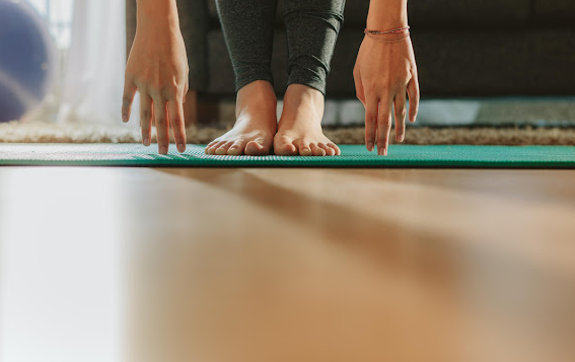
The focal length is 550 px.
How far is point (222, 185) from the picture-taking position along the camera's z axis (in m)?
0.57

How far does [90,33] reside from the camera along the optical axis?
2.40 metres

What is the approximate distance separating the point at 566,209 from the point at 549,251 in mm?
163

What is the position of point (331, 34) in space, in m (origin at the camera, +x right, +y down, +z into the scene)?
(0.08, -0.26, 1.00)

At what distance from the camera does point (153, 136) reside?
1275 millimetres

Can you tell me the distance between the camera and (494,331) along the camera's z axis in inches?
8.1

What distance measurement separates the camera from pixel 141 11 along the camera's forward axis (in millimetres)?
758

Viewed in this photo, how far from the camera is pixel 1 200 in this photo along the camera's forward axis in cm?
46

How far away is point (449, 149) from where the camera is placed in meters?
1.02

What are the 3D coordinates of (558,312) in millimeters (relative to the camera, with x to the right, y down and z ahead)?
(108, 53, 221)

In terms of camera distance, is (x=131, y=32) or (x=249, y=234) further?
(x=131, y=32)

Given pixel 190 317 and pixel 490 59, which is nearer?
pixel 190 317

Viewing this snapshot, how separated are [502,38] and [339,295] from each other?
4.77ft

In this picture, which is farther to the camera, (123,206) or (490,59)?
(490,59)

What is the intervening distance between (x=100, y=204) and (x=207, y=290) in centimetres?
24

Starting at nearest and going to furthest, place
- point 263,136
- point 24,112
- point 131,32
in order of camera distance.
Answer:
point 263,136, point 131,32, point 24,112

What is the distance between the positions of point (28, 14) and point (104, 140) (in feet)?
3.68

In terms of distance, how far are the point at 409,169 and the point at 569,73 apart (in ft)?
3.37

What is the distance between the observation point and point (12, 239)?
1.07 feet

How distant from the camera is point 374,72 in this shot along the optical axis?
748 mm

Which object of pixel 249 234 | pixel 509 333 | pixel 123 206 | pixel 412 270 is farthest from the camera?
pixel 123 206

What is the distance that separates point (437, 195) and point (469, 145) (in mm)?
688

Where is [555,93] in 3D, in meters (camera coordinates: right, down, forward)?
(0.74, -0.24, 1.54)
